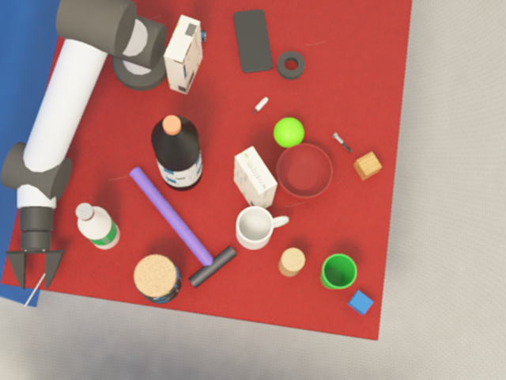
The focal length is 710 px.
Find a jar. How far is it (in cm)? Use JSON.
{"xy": [157, 279], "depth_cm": 135.4}
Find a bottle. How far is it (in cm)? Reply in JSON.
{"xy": [97, 226], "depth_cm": 133.6}
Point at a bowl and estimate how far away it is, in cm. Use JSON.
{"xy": [304, 170], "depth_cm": 154.8}
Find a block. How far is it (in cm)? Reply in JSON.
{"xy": [360, 302], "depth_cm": 145.7}
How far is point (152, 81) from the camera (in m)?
1.553
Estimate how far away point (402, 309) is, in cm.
212.5
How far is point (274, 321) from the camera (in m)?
1.471
